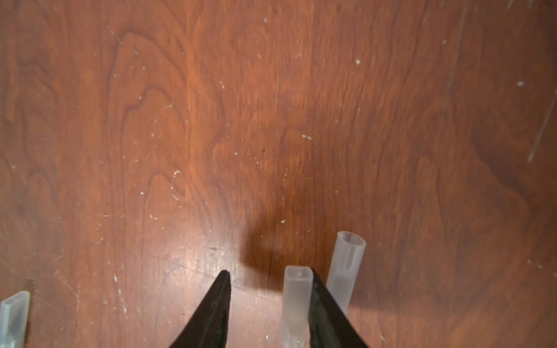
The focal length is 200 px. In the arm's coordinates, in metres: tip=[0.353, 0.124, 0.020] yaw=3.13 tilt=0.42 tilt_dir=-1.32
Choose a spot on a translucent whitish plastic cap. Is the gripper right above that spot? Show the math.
Translucent whitish plastic cap: at (351, 244)
Where the gripper would land: (272, 269)
Error right in the image ≈ 0.038 m
Error up in the image ≈ 0.017 m
Image right, in the arm's axes = (cos(yaw), sin(yaw)) = (cos(3.13), sin(3.13)) = (-1.000, 0.012)
Image up, in the arm's axes = (-sin(yaw), cos(yaw)) = (-0.012, -1.000)
Move = error right · image right + error up · image up = 0.038 · (-1.000, 0.012) + 0.017 · (-0.012, -1.000) = (-0.038, -0.017) m
New position = tip + move = (0.353, 0.124) + (-0.038, -0.017) = (0.315, 0.107) m
Distance to move = √((-0.038)² + (-0.017)²) = 0.042 m
Lined up (within 0.02 m)? 0.042 ≥ 0.02, so no
